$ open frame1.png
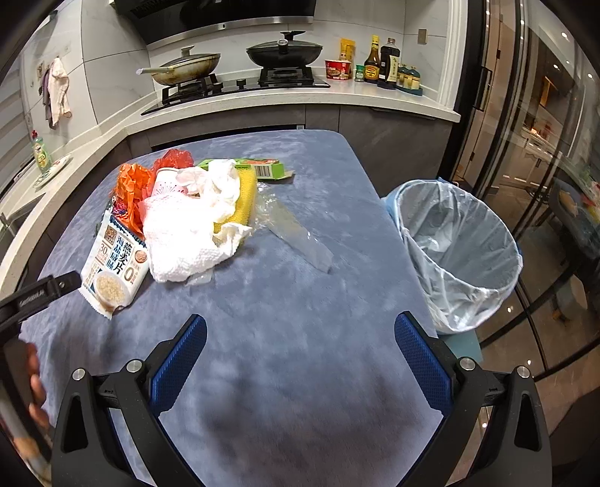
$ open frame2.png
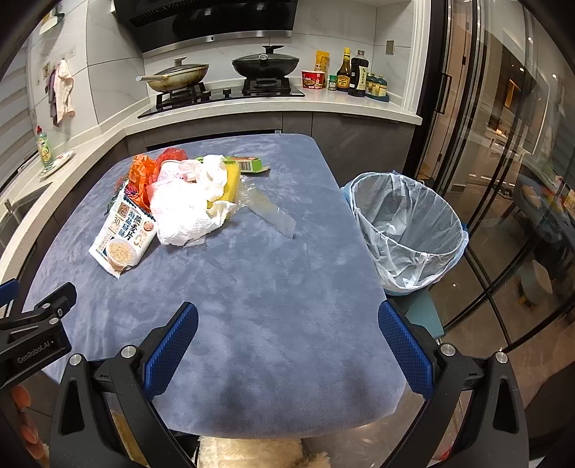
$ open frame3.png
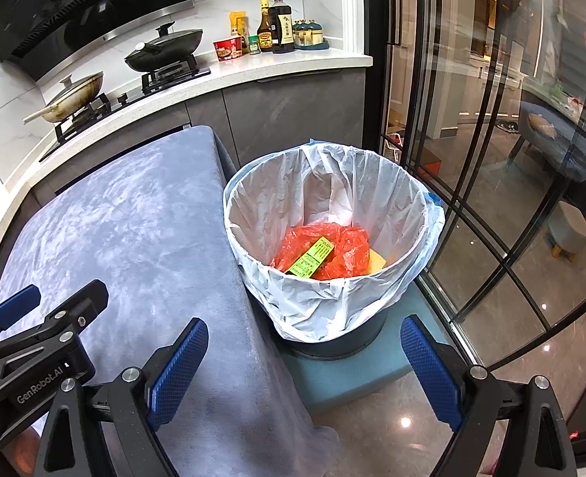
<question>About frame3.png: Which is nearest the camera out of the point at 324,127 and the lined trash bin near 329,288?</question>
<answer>The lined trash bin near 329,288</answer>
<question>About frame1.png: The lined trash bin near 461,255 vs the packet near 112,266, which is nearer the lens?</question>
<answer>The packet</answer>
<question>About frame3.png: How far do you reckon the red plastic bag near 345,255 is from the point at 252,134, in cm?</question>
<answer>65.0 centimetres</answer>
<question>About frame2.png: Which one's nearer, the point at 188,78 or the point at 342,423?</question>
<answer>The point at 342,423</answer>
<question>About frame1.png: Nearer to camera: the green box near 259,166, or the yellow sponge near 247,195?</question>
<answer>The yellow sponge</answer>
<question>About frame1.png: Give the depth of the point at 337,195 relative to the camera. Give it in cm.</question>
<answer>34.2 centimetres</answer>
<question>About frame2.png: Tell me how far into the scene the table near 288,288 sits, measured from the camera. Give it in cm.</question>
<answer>26.0 centimetres</answer>
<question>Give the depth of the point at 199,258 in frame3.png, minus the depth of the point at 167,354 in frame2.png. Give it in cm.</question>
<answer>18.3 centimetres</answer>
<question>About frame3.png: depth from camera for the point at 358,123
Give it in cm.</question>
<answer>92.2 centimetres</answer>
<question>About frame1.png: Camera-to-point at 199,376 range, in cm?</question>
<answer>17.5 centimetres</answer>
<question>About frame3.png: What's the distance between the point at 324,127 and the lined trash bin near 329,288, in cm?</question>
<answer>82.0 centimetres</answer>
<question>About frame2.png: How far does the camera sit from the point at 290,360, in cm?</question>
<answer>20.1 centimetres</answer>
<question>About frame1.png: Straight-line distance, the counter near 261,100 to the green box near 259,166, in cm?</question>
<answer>46.6 centimetres</answer>
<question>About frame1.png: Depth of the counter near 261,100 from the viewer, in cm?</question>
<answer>63.2 centimetres</answer>
